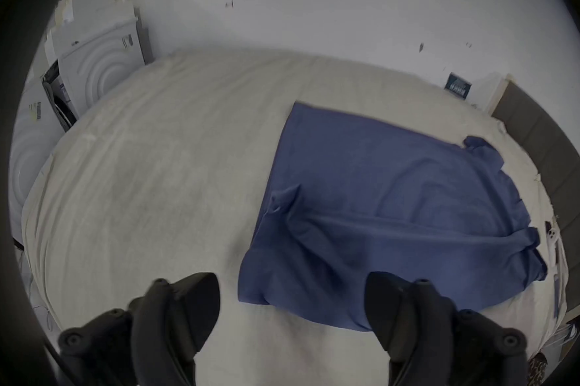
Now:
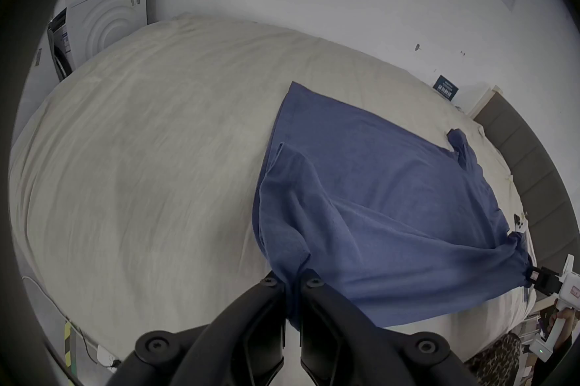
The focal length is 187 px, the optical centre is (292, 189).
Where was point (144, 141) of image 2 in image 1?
[129, 222]
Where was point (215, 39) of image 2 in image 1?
[203, 79]
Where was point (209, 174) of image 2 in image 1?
[189, 266]
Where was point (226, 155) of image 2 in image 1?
[205, 241]
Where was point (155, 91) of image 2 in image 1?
[139, 157]
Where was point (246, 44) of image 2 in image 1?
[234, 81]
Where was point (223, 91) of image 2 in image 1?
[203, 152]
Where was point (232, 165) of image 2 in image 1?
[211, 253]
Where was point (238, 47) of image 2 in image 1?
[225, 86]
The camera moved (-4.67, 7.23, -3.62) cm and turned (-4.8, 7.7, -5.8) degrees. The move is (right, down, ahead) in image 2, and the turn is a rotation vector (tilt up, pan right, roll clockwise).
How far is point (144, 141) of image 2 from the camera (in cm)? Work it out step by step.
Same point in image 1: (129, 222)
Lens distortion: too large to triangulate
Estimated depth: about 19.4 cm
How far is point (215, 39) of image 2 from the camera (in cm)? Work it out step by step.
Same point in image 1: (203, 79)
Lens distortion: too large to triangulate
Estimated depth: about 42.0 cm
